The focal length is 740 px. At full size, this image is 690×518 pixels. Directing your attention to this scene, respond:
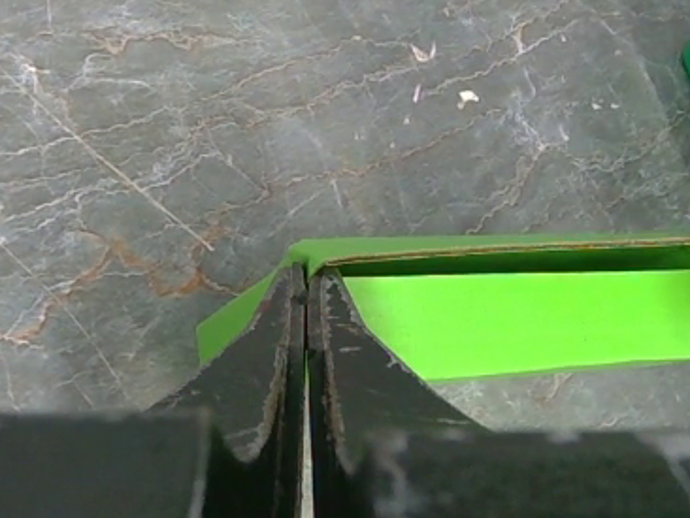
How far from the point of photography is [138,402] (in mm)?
214

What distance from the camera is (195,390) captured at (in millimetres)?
90

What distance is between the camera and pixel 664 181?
1.050 ft

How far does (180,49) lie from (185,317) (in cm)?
9.1

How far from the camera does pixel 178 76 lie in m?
0.242

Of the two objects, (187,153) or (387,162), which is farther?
(387,162)

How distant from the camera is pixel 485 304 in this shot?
0.167 m

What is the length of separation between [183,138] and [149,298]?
54 millimetres

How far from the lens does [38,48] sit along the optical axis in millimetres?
226

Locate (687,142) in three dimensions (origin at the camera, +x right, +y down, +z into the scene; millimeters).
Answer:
(153, -53, 332)

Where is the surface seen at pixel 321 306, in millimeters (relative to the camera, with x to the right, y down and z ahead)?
(-4, 8, 125)

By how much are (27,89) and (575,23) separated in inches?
9.12

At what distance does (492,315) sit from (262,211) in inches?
3.95

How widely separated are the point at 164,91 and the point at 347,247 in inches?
4.50

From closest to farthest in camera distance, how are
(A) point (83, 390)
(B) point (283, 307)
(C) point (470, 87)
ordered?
(B) point (283, 307) < (A) point (83, 390) < (C) point (470, 87)

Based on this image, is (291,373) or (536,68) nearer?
(291,373)

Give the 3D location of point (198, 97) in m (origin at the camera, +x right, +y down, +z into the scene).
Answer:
(-0.049, -0.055, 0.243)

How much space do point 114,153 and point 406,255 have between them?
4.50 inches

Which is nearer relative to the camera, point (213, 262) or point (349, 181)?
point (213, 262)

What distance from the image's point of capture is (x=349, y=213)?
0.256 meters

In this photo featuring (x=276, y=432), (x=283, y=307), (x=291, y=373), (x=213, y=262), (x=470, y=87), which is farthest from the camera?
(x=470, y=87)

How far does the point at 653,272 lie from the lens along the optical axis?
0.187m

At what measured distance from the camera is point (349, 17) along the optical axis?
0.276 m
